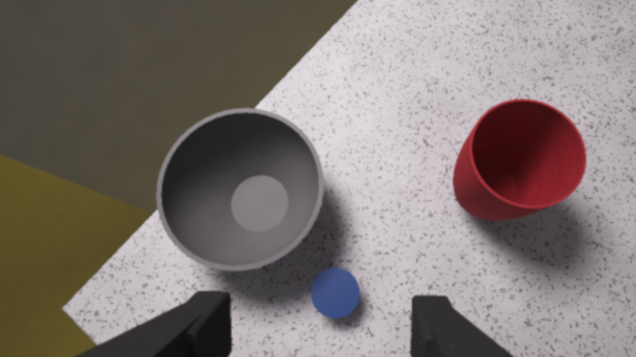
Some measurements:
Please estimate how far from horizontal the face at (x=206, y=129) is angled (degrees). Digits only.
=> 81
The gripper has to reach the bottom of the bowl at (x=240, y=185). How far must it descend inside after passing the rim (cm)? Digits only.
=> 6.4
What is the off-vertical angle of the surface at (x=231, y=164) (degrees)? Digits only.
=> 40
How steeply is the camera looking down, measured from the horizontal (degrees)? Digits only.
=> 74
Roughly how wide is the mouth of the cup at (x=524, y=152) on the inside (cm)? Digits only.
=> 7.4
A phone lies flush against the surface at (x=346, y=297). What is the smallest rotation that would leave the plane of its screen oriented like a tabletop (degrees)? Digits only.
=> 0
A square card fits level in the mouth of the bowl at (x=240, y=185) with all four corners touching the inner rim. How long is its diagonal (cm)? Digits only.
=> 11.9
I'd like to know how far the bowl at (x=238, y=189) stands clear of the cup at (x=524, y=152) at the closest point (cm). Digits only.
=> 10.2
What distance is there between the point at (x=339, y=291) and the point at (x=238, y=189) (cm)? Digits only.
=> 13.1
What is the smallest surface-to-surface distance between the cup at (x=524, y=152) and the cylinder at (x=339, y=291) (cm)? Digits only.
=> 10.7
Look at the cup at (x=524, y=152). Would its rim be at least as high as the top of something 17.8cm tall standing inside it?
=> no
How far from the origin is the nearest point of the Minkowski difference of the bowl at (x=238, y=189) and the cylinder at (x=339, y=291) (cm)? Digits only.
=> 3.2
